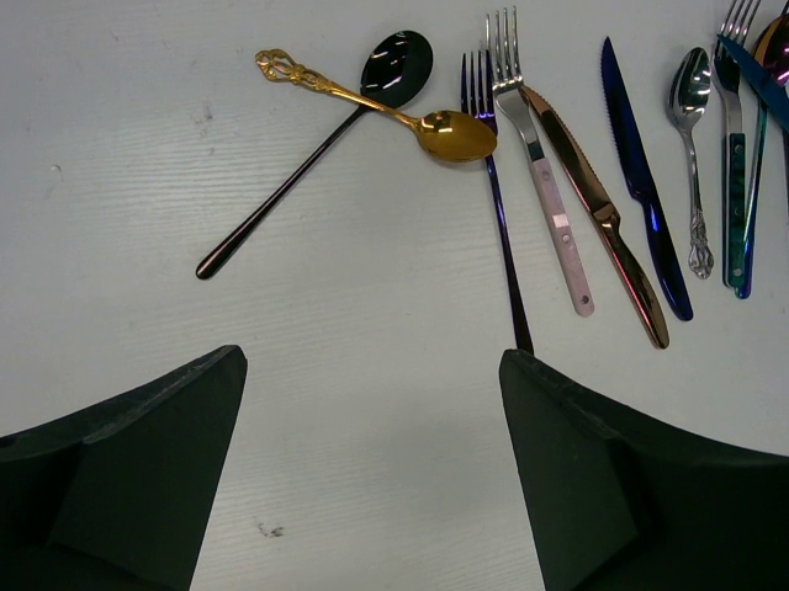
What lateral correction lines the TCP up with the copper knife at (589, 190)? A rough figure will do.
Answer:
right 147 mm
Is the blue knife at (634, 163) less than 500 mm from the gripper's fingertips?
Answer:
yes
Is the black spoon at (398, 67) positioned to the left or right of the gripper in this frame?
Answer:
right
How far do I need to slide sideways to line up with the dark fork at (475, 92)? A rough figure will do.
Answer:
right 62 mm
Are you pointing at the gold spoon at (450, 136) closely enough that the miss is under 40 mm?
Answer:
no
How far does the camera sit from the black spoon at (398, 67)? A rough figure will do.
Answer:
approximately 302 mm
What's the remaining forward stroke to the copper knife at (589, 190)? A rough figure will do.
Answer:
approximately 198 mm
